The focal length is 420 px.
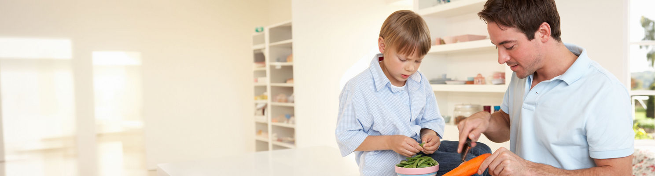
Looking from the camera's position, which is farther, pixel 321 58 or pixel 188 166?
pixel 321 58

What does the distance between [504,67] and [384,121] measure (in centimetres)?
206

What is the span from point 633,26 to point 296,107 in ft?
9.98

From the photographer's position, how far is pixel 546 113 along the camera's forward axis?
121 centimetres

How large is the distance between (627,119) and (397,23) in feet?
2.36

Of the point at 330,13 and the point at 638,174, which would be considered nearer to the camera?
the point at 638,174

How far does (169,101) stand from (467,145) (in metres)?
5.34

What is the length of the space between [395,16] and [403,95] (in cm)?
29

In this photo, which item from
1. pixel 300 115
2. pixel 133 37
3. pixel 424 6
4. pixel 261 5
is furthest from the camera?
pixel 261 5

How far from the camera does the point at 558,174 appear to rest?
3.64ft

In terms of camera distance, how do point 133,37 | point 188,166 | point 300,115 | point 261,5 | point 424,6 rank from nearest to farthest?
point 188,166
point 424,6
point 300,115
point 133,37
point 261,5

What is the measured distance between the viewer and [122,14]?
548 centimetres

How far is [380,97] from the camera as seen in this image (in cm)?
151

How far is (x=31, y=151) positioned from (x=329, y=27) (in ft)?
12.9

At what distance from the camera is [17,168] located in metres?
5.00

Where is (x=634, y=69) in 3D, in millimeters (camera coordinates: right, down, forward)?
(2069, -126, 2832)

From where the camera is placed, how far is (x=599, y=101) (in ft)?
3.58

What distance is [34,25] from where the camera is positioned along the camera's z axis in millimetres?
5004

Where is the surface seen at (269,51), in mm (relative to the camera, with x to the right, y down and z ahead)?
(-691, -433, 5016)

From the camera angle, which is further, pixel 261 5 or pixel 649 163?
pixel 261 5

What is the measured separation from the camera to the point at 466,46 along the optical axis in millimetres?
3217

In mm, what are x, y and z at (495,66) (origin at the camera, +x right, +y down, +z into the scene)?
(1329, -169, 3326)

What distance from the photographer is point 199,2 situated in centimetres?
606
